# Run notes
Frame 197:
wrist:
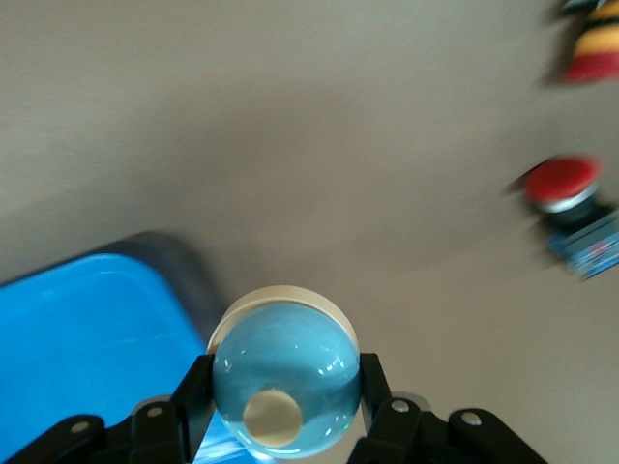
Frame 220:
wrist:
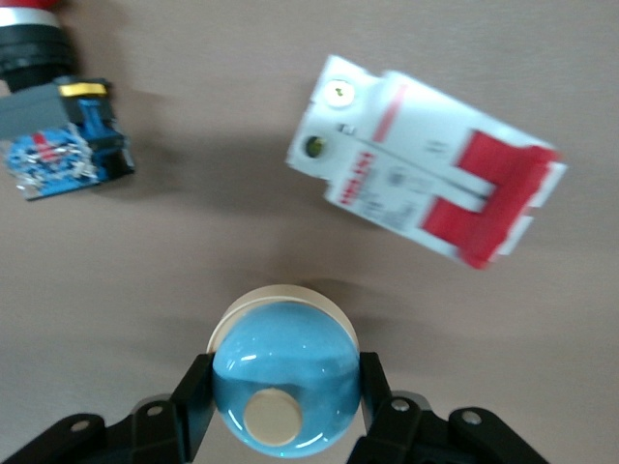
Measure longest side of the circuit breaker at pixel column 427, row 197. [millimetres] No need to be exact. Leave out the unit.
67
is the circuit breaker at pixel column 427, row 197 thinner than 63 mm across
yes
